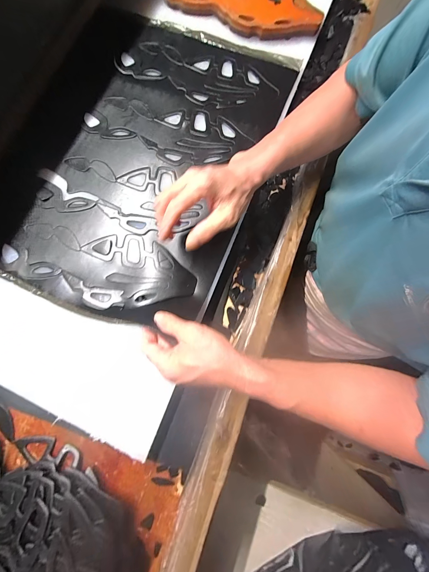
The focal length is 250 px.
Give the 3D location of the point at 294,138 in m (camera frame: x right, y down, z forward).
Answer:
(0.102, -0.196, 0.318)

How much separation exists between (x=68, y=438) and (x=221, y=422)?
0.218 meters

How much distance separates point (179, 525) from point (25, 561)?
0.176 metres

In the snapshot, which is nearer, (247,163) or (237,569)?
(247,163)

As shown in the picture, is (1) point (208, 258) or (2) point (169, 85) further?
(2) point (169, 85)

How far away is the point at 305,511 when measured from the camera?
0.538m

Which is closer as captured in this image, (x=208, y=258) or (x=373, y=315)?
(x=373, y=315)

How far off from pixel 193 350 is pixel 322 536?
50.6 centimetres

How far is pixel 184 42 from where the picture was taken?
443 mm

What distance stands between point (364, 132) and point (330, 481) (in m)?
1.082

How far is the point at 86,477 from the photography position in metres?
0.339

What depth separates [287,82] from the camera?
43.9cm

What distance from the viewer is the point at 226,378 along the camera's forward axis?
0.912 feet

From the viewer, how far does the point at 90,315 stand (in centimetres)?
34.0

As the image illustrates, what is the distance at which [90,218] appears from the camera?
1.243 ft

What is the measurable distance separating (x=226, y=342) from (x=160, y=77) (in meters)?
0.490

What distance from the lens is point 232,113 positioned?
1.398 feet

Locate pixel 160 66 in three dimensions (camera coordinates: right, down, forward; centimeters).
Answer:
(-10.4, -42.1, 42.4)

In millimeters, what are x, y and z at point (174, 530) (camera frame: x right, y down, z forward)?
(-57, 314, 356)

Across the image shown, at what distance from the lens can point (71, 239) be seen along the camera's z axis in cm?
37.2

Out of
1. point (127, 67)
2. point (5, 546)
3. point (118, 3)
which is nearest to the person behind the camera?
point (5, 546)

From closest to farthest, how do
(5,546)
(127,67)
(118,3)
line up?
1. (5,546)
2. (127,67)
3. (118,3)

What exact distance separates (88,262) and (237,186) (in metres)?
0.251
